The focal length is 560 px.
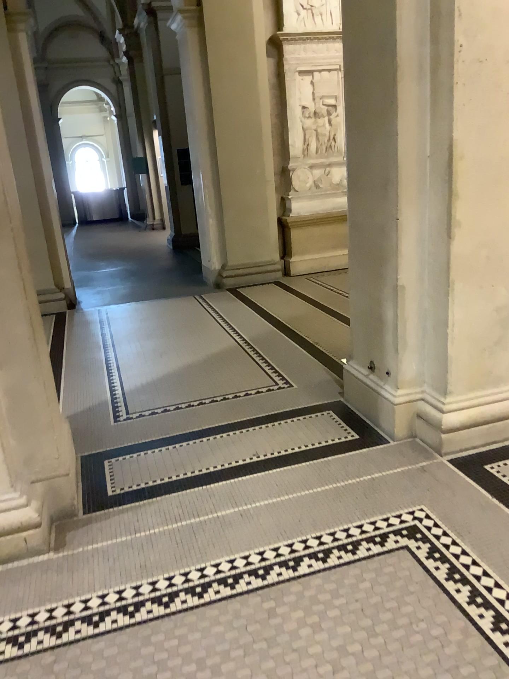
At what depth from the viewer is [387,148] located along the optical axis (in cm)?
267

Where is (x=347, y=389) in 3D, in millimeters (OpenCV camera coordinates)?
(584, 359, 3506)

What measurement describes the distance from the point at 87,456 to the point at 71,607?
1.19 meters

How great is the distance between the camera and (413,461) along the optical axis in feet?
9.20

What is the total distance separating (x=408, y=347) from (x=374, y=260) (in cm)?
49

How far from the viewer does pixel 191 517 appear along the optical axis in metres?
2.53

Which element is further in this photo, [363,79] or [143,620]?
[363,79]

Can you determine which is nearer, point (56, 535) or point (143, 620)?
point (143, 620)

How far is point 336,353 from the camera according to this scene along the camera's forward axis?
178 inches

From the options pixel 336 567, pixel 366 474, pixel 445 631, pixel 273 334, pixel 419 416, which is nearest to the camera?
pixel 445 631

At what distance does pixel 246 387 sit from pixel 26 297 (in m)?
1.88

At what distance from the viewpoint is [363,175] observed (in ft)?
9.64

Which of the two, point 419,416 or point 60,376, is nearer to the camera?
point 419,416

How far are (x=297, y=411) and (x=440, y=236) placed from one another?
138 cm

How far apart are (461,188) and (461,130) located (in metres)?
0.26

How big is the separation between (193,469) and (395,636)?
54.1 inches

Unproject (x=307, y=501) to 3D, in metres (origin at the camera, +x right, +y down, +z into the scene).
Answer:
(0.25, 0.77, 2.57)

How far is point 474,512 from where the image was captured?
2.39 meters

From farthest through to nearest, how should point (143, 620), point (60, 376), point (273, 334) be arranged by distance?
point (273, 334) > point (60, 376) > point (143, 620)

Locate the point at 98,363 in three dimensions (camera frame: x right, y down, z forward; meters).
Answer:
(-1.27, 0.26, 4.60)

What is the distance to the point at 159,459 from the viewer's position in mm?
3061

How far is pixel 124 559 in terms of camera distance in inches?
89.8

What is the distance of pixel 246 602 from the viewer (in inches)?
79.2
